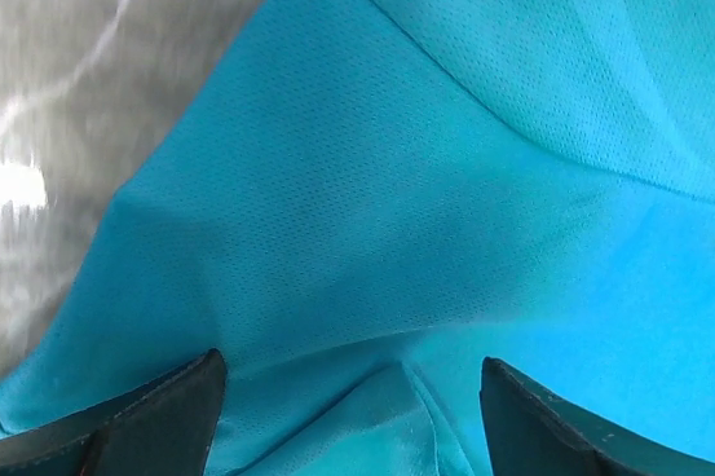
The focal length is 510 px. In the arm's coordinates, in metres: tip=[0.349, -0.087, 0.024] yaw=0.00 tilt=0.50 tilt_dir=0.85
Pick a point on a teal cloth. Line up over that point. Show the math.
Teal cloth: pixel (406, 186)
Spot straight below the gripper: (340, 350)
Gap right in the image ≈ 0.021 m
Gap up in the image ≈ 0.049 m
Image right, in the arm's axes = (cos(yaw), sin(yaw)) = (cos(0.00), sin(0.00)) = (1.000, 0.000)
Image up, in the arm's axes = (-sin(yaw), cos(yaw)) = (0.000, 1.000)
Move = gap right × image right + gap up × image up = 0.021 × (1.000, 0.000) + 0.049 × (0.000, 1.000) = (0.021, 0.049) m
Goal = tip + move = (0.349, -0.087) + (0.021, 0.049) = (0.370, -0.038) m
Distance to move = √(0.021² + 0.049²) = 0.053 m
Lined up before the move (within 0.02 m)? 0.053 ≥ 0.02, so no
